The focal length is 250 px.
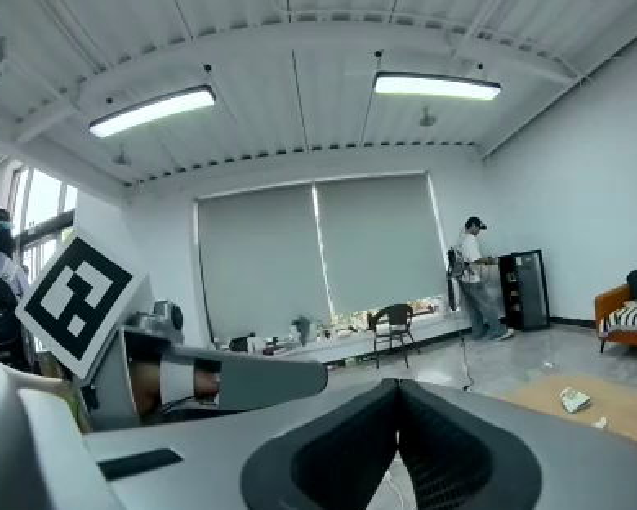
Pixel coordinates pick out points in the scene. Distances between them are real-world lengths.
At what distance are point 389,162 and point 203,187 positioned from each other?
8.767 ft

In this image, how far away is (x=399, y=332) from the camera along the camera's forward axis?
2.676 metres

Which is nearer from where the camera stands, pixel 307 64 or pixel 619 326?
pixel 619 326

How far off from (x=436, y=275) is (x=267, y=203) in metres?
2.645

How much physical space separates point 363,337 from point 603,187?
3.304 m

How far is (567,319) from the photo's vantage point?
1.893 m

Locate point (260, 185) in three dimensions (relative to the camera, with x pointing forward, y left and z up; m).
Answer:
(3.478, 0.822, 0.947)

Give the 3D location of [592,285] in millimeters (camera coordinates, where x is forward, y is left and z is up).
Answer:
(1546, -2841, -324)

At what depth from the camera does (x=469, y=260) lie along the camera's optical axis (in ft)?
8.410

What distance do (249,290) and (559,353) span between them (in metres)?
3.728

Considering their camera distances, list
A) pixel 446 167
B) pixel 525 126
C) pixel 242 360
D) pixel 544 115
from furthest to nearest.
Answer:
pixel 446 167
pixel 525 126
pixel 544 115
pixel 242 360

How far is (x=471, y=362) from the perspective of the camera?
2.064 meters

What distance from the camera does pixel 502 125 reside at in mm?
2579

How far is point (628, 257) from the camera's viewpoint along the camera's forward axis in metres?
1.101

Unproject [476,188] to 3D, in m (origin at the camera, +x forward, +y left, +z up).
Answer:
(3.191, -2.367, 1.071)

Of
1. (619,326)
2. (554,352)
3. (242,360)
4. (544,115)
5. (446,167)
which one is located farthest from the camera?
(446,167)

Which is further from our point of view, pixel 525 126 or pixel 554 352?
pixel 525 126

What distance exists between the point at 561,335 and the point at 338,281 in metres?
2.885

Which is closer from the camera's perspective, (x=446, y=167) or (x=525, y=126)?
(x=525, y=126)

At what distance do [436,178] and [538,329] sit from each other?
2.603m

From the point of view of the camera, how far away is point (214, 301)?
3.489 metres

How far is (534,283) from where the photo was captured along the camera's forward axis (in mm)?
2237

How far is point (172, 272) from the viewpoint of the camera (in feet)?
11.070
